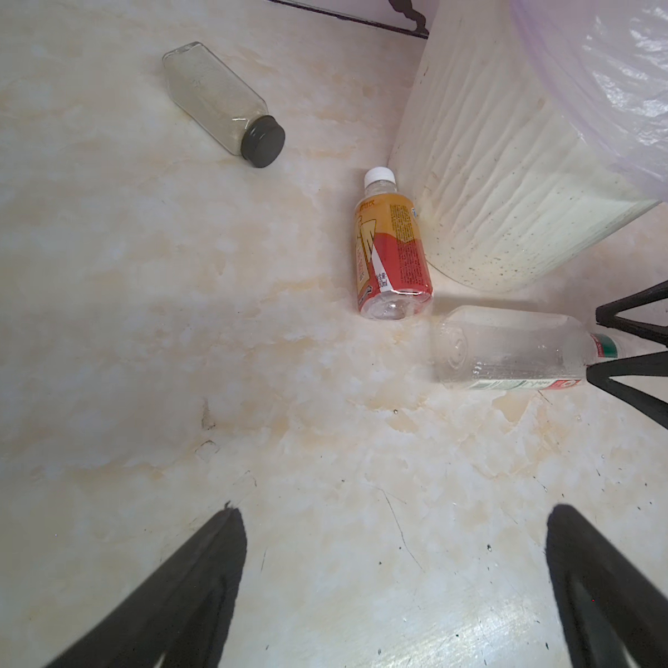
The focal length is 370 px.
<question>Going to the black lid at (265, 135) and then back again, does the gripper move leftward first, in the camera's view?</question>
<answer>Yes.</answer>
<question>Which way should I slide the crop box to centre the bottle at (214, 96), left or right?</question>
<answer>Left.</answer>
